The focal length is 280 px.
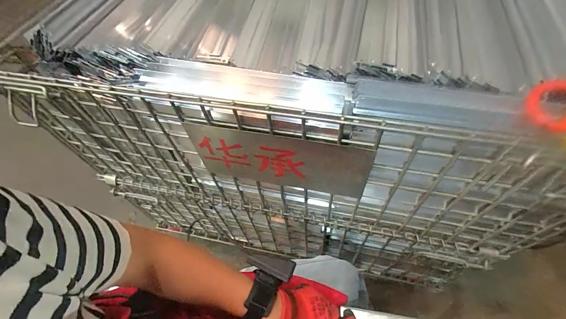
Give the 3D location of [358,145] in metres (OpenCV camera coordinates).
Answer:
(0.107, -0.020, 0.397)

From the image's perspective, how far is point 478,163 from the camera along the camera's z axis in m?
0.366

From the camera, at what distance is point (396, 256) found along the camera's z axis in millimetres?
729

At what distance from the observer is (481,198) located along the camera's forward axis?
1.398 ft

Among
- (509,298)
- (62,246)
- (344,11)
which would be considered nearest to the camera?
(62,246)

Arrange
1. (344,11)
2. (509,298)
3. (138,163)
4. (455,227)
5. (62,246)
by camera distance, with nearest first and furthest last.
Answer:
(62,246), (455,227), (344,11), (138,163), (509,298)

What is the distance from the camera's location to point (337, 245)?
77.2 centimetres

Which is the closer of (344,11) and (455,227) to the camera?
(455,227)

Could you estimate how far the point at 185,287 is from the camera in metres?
0.361

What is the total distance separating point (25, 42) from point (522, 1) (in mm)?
957

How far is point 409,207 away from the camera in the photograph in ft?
1.656

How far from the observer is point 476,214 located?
468 mm

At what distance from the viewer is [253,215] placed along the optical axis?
0.729m

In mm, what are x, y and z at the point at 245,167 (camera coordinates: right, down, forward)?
(-70, 15, 516)

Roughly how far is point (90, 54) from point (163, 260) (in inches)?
16.54

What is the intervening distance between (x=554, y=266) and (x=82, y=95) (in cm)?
156.5

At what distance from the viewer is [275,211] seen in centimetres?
66.3

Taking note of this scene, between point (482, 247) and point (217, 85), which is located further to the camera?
point (482, 247)

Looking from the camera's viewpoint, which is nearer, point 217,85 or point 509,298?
point 217,85

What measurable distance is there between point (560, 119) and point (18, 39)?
835 millimetres

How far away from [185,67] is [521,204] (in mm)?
551

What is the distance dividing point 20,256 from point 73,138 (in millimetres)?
543

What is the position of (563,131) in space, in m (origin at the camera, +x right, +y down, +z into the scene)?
(0.295, -0.029, 0.295)
